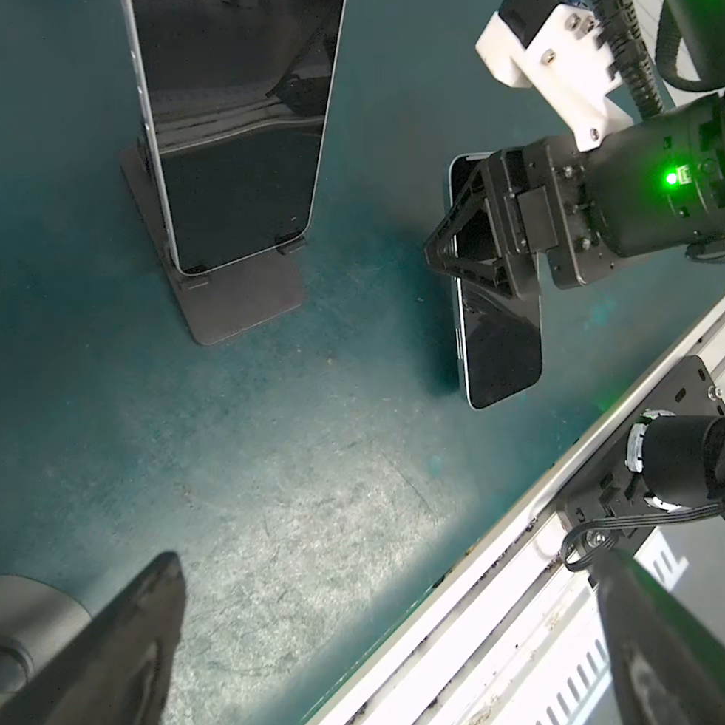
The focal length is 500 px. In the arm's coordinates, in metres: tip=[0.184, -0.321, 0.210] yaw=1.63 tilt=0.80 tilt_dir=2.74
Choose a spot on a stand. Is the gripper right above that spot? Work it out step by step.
Stand: at (244, 304)
Going straight down, the gripper lands at: (231, 484)
Error right in the image ≈ 0.001 m
Error up in the image ≈ 0.093 m
Image right, in the arm's axes = (cos(yaw), sin(yaw)) = (cos(1.63), sin(1.63)) = (-0.059, 0.998)
Image up, in the arm's axes = (-sin(yaw), cos(yaw)) = (-0.998, -0.059)
Move = error right × image right + error up × image up = 0.001 × (-0.059, 0.998) + 0.093 × (-0.998, -0.059) = (-0.093, -0.004) m
Goal = tip + move = (0.184, -0.321) + (-0.093, -0.004) = (0.091, -0.325) m
Distance to move = √((-0.093)² + (-0.004)²) = 0.093 m
Lined up (within 0.02 m)? 0.093 ≥ 0.02, so no
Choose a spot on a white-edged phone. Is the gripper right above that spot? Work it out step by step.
White-edged phone: at (233, 97)
Going straight down, the gripper lands at: (231, 484)
Error right in the image ≈ -0.026 m
Error up in the image ≈ 0.136 m
Image right, in the arm's axes = (cos(yaw), sin(yaw)) = (cos(1.63), sin(1.63)) = (-0.059, 0.998)
Image up, in the arm's axes = (-sin(yaw), cos(yaw)) = (-0.998, -0.059)
Move = error right × image right + error up × image up = -0.026 × (-0.059, 0.998) + 0.136 × (-0.998, -0.059) = (-0.134, -0.034) m
Goal = tip + move = (0.184, -0.321) + (-0.134, -0.034) = (0.050, -0.355) m
Distance to move = √((-0.134)² + (-0.034)²) = 0.138 m
Lined up (within 0.02 m)? 0.138 ≥ 0.02, so no
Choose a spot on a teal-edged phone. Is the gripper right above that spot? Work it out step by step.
Teal-edged phone: at (501, 349)
Going straight down, the gripper lands at: (231, 484)
Error right in the image ≈ 0.165 m
Error up in the image ≈ 0.073 m
Image right, in the arm's axes = (cos(yaw), sin(yaw)) = (cos(1.63), sin(1.63)) = (-0.059, 0.998)
Image up, in the arm's axes = (-sin(yaw), cos(yaw)) = (-0.998, -0.059)
Move = error right × image right + error up × image up = 0.165 × (-0.059, 0.998) + 0.073 × (-0.998, -0.059) = (-0.083, 0.160) m
Goal = tip + move = (0.184, -0.321) + (-0.083, 0.160) = (0.101, -0.161) m
Distance to move = √((-0.083)² + 0.160²) = 0.180 m
Lined up (within 0.02 m)? 0.180 ≥ 0.02, so no
